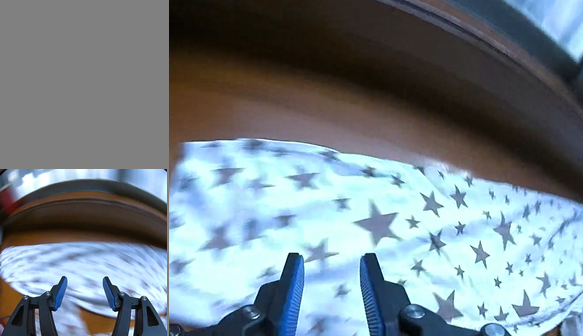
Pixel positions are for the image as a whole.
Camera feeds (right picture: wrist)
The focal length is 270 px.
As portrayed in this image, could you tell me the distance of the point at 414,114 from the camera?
296 mm

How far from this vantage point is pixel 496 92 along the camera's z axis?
29.1 cm

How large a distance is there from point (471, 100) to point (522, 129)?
9.3 centimetres

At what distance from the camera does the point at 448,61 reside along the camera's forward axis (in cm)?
26.4

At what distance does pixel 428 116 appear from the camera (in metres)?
0.304

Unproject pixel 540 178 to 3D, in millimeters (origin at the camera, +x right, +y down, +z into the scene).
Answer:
(239, 10, 337)

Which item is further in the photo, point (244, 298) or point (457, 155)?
point (457, 155)

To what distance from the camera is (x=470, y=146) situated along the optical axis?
0.995ft

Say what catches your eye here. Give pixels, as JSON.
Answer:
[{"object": "star-print garment", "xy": [383, 226]}]

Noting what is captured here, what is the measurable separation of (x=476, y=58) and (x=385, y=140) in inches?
5.41

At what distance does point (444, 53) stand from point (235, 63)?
21.5 cm

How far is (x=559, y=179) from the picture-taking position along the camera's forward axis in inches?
14.53

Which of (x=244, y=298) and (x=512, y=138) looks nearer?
(x=244, y=298)

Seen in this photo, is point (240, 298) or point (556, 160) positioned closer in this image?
point (240, 298)

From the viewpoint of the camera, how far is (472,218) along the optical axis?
23.4 centimetres

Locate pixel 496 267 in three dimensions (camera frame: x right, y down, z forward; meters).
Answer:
(0.113, 0.087, 0.218)

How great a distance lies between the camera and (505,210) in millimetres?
262

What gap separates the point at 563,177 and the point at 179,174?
51.5cm
